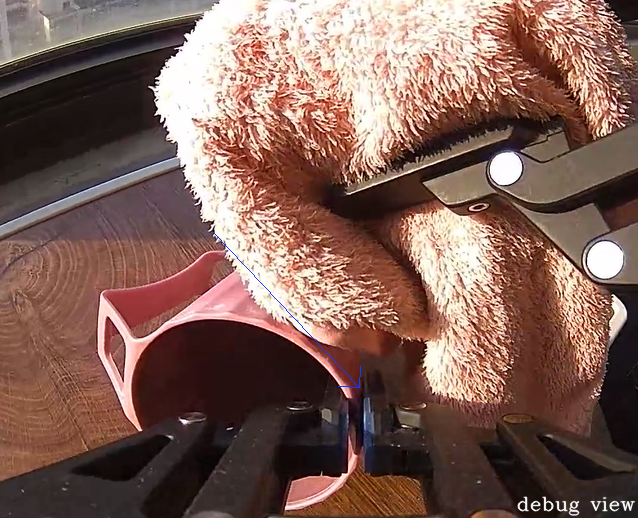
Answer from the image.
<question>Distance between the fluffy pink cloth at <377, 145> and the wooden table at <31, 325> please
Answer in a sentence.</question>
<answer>The distance of the fluffy pink cloth at <377, 145> from the wooden table at <31, 325> is about 7.9in.</answer>
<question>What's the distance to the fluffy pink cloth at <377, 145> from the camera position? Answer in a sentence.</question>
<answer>The picture puts the fluffy pink cloth at <377, 145> at a depth of 4.0in.</answer>
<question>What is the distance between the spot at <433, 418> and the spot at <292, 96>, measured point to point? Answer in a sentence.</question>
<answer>Taking depth into account, the spot at <433, 418> and the spot at <292, 96> are 3.1in apart.</answer>
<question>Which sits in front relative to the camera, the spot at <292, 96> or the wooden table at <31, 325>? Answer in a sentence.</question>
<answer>Comparing the spot at <292, 96> and the wooden table at <31, 325>, the smaller distance from the camera belongs to the spot at <292, 96>.</answer>
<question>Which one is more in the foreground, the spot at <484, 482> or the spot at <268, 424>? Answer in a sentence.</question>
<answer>Weighing the spot at <484, 482> against the spot at <268, 424> for camera distance, the nearer is the spot at <484, 482>.</answer>
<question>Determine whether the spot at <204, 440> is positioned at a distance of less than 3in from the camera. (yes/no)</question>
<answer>No.</answer>
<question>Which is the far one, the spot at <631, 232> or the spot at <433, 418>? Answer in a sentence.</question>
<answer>Comparing the spot at <631, 232> with the spot at <433, 418>, the object at greater depth is the spot at <433, 418>.</answer>
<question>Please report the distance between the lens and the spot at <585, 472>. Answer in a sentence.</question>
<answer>The spot at <585, 472> has a depth from the camera of 2.7in.</answer>
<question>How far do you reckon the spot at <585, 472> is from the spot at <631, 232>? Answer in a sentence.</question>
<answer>Taking depth into account, the spot at <585, 472> and the spot at <631, 232> are 1.8in apart.</answer>
